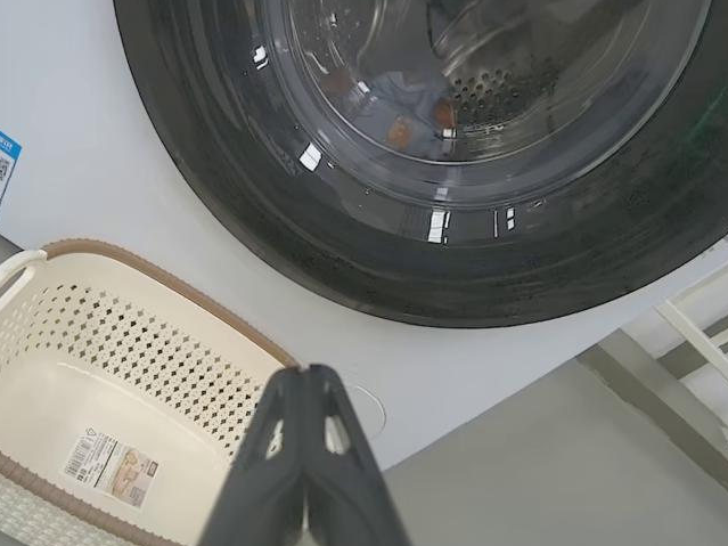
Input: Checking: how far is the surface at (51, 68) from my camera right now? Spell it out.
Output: seventeen inches
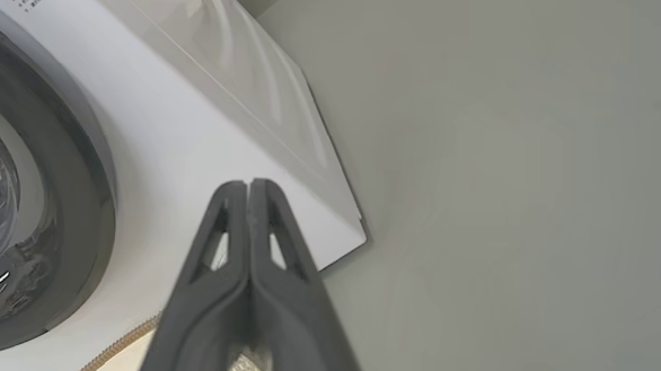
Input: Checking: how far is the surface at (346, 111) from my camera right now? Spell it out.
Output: thirty-three inches
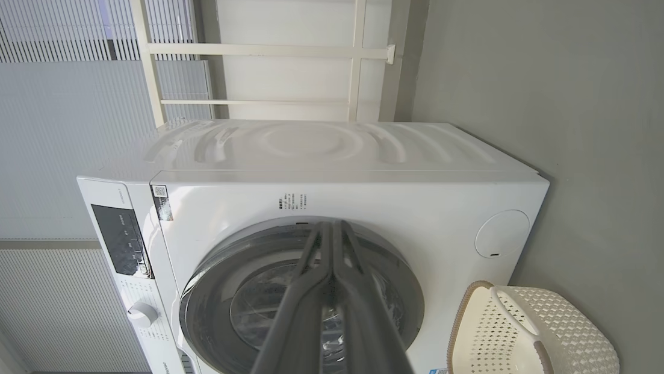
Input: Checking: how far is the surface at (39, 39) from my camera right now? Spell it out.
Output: forty-one inches
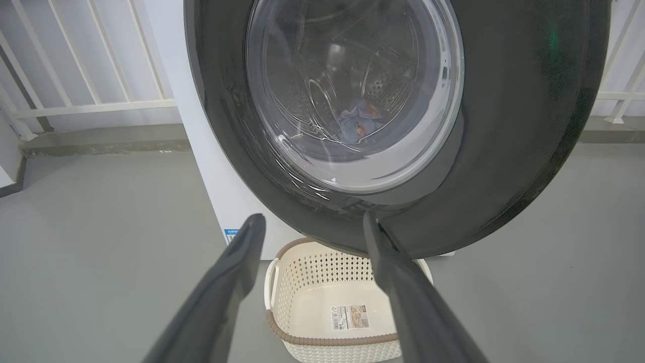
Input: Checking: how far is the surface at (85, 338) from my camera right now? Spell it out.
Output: nineteen inches
